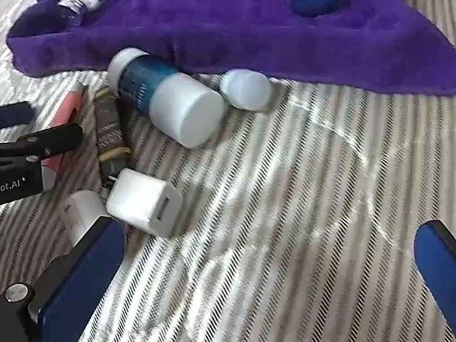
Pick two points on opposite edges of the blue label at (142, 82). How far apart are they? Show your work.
Real size: about 3.1 cm
Opposite edges: (128, 102), (159, 60)
Size in the image = sqrt((159 - 128)^2 + (102 - 60)^2) = 52 px
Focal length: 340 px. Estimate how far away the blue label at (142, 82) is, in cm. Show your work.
Distance = focal length * real size / size in the image = 340 * 3.1 / 52 = 20.3 cm
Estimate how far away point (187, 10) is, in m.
0.264
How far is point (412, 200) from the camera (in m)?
0.164
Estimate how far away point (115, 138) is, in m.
0.197
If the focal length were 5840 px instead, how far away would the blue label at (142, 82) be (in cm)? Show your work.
Distance = focal length * real size / size in the image = 5840 * 3.1 / 52 = 348.2 cm
